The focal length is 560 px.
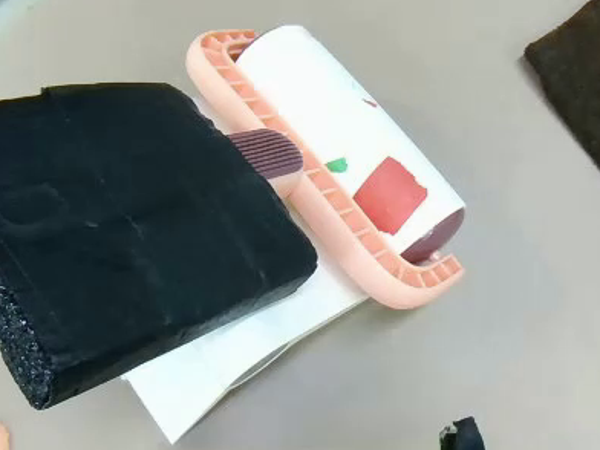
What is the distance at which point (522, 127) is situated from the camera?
0.847 ft

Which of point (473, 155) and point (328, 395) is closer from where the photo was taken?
point (328, 395)

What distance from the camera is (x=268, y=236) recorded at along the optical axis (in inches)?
5.73

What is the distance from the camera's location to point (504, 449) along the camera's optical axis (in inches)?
8.69

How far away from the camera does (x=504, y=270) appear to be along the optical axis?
0.241 m

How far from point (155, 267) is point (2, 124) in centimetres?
5.1

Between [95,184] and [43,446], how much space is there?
0.576ft

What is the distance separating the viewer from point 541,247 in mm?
243

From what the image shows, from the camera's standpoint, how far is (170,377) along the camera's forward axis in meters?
0.205

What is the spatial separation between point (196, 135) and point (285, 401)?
0.131m

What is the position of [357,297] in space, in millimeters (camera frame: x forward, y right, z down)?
(188, 20, 24)

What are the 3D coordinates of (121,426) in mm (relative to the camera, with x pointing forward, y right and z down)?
(232, -80, 91)

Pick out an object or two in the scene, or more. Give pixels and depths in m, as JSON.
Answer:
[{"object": "black foam-wrapped handle", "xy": [115, 222], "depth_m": 0.119}]

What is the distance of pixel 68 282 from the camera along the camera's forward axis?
103mm

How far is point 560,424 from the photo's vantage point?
22.2 cm

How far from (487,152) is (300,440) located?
6.20 inches

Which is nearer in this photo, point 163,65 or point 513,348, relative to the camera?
point 513,348

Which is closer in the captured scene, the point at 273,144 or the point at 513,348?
the point at 273,144
